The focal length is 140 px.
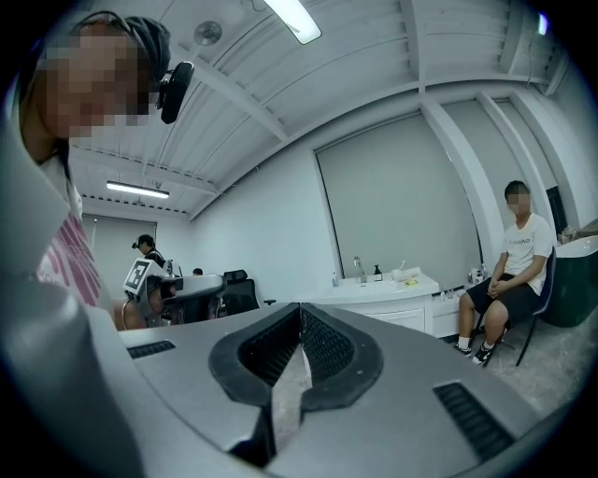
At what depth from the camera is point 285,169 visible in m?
1.853

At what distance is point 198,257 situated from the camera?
3.296 m

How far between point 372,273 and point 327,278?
480 millimetres

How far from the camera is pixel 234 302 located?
1.664 m

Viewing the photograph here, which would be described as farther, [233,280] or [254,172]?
[254,172]

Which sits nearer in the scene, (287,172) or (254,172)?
(287,172)

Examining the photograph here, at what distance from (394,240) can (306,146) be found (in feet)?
5.165

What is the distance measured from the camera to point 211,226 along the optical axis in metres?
2.932

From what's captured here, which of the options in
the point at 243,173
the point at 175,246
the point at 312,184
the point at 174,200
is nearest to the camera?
the point at 312,184

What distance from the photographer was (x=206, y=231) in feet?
10.185

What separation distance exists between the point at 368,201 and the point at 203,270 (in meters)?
3.758

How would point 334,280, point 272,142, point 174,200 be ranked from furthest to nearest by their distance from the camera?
point 174,200 → point 272,142 → point 334,280

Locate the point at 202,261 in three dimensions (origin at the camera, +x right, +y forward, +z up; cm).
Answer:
(-241.2, 314.1, -64.2)

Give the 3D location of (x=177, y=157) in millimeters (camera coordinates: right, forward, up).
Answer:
(-1876, 1619, 1234)

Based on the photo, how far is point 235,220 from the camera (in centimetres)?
239.1

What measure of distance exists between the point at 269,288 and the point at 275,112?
2.295 metres

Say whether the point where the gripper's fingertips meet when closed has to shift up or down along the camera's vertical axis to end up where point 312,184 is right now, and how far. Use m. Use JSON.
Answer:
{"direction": "up", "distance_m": 0.671}

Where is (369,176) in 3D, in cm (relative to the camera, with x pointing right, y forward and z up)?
(81.0, 142.2, 67.4)

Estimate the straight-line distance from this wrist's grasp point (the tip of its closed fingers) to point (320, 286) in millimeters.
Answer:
1449

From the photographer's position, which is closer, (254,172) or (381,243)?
(381,243)

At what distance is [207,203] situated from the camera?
2934 mm

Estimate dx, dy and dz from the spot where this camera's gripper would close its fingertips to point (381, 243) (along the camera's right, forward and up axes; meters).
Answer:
(0.871, 1.220, -0.016)

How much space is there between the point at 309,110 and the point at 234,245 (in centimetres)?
234.0

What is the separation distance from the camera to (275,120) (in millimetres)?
1455

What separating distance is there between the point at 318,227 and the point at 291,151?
1194 mm

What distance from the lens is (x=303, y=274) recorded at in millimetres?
1582

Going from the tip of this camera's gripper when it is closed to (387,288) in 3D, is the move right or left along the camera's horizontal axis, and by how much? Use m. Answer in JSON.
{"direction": "right", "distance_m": 0.617}
